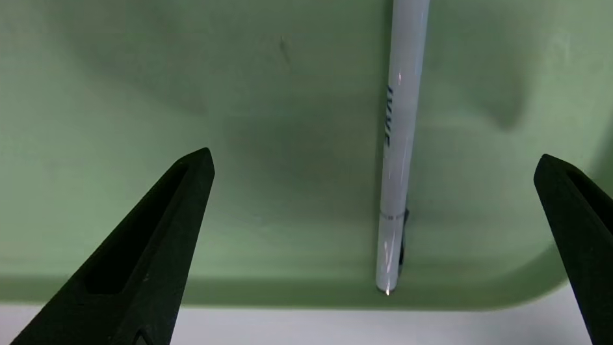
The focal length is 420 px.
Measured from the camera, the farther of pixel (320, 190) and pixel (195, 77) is pixel (320, 190).
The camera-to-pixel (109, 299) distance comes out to seven centimetres.
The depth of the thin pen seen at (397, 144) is fourteen centimetres.
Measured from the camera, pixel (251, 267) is nineteen centimetres away.
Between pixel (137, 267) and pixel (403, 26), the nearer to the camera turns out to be pixel (137, 267).
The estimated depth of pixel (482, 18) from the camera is eleven centimetres.
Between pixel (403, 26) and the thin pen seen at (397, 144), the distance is four centimetres.
